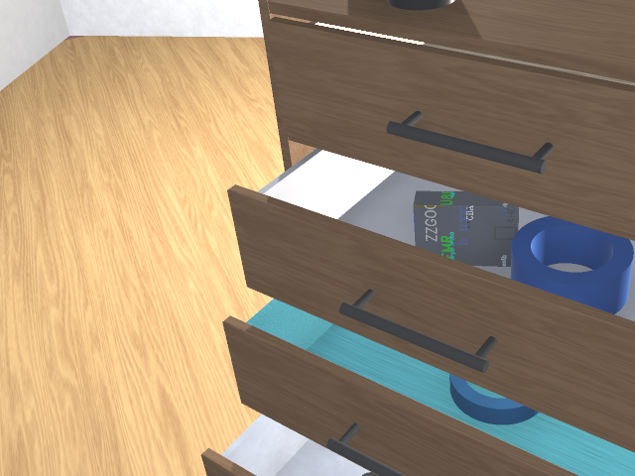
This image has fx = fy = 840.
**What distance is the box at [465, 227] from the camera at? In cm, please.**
83.9 cm

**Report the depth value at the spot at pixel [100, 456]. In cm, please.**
238.3 cm

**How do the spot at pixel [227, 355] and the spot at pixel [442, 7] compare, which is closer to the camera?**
The spot at pixel [442, 7]

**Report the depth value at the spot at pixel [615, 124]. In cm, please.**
61.7 cm

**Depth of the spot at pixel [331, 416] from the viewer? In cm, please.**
83.0 cm

